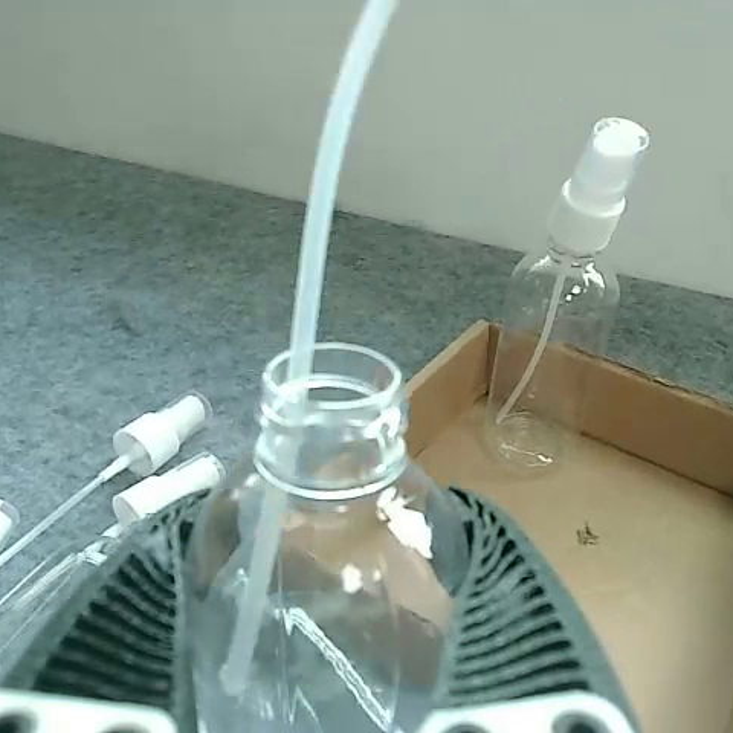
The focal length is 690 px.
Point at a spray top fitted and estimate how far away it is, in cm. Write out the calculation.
Location: (591, 202)
Endpoints: (567, 252), (629, 121)
Span in the image = sqrt((629 - 567)^2 + (252 - 121)^2) = 145 px
Actual span: about 4.5 cm
Distance from the camera = focal length * actual span / span in the image = 690 * 4.5 / 145 = 21.4 cm
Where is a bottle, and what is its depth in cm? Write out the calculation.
Location: (561, 297)
Endpoints: (511, 279), (616, 307)
Span in the image = sqrt((616 - 511)^2 + (307 - 279)^2) = 109 px
Actual span: about 4.0 cm
Distance from the camera = focal length * actual span / span in the image = 690 * 4.0 / 109 = 25.3 cm
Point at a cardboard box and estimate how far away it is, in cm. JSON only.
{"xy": [697, 581], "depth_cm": 25.5}
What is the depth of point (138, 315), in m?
0.389
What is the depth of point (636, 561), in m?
0.261
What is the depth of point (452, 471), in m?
0.295
